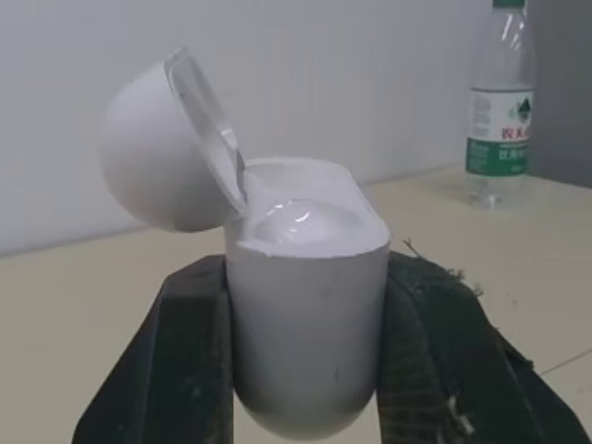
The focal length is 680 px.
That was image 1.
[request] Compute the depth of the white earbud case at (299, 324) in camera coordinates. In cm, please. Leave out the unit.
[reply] 8.0
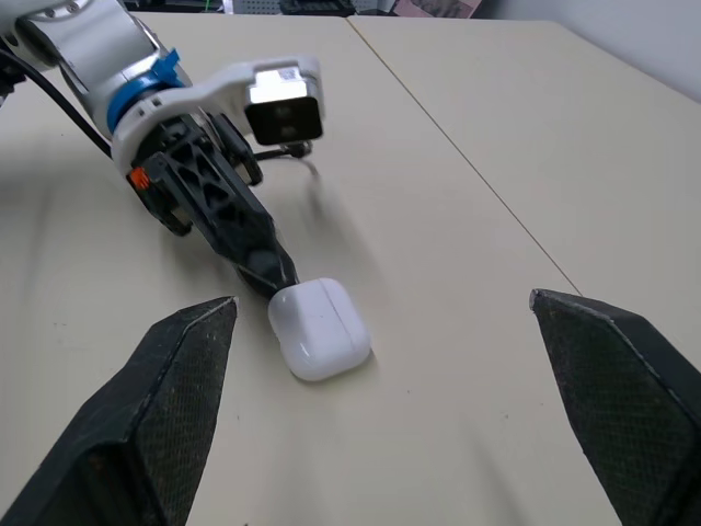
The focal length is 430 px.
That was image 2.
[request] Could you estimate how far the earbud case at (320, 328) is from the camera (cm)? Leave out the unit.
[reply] 22.8
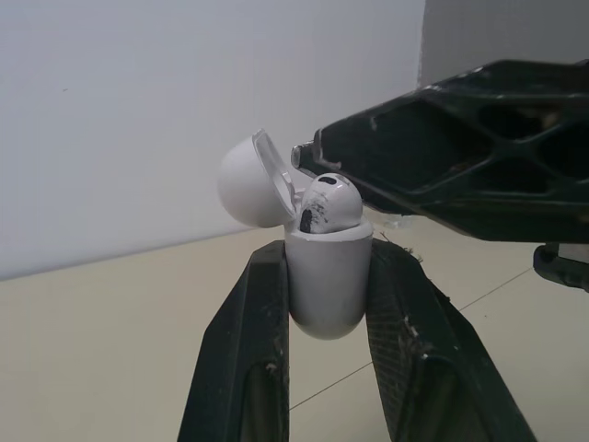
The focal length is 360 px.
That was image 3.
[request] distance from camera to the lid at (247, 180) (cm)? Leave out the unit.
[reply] 7.3
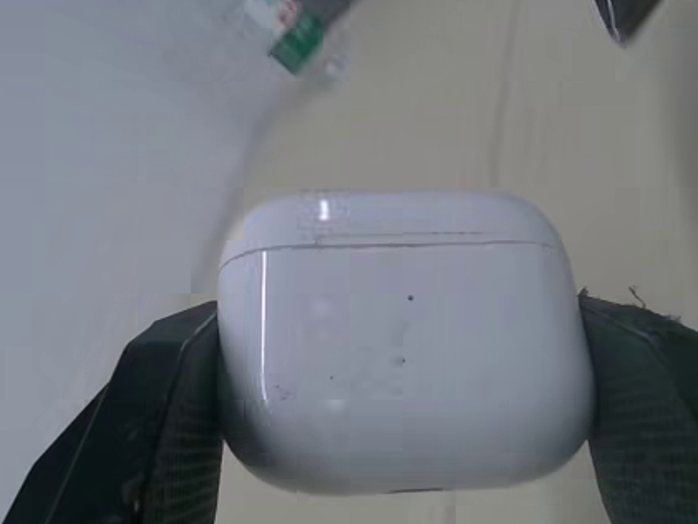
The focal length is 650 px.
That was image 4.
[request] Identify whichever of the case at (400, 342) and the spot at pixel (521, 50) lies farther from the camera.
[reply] spot at pixel (521, 50)
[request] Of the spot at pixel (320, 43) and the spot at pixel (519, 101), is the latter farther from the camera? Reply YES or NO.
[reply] NO
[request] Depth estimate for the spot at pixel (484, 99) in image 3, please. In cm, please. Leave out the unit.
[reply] 6.3
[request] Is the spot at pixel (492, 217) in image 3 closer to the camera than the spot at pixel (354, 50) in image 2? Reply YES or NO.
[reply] YES
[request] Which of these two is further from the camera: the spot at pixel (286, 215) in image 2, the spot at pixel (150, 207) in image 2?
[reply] spot at pixel (286, 215) in image 2
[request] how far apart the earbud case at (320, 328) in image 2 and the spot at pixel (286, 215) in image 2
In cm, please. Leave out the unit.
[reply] 10.4
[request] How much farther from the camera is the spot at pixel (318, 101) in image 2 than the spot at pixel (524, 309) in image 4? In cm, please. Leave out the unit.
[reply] 13.3
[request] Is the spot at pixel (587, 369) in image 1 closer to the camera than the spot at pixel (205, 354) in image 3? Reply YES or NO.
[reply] NO
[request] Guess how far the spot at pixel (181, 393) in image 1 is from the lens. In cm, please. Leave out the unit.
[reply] 6.6
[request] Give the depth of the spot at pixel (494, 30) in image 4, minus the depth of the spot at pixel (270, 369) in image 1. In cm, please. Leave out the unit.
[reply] 38.6
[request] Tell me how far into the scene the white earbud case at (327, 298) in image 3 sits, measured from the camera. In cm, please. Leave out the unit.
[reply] 7.9
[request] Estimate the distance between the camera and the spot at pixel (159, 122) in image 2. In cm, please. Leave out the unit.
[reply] 20.9
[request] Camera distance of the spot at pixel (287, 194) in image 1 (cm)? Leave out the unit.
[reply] 8.7
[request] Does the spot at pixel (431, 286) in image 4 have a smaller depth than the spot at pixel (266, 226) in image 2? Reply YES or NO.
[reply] YES
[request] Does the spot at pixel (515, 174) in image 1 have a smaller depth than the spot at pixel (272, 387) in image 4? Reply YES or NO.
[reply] NO
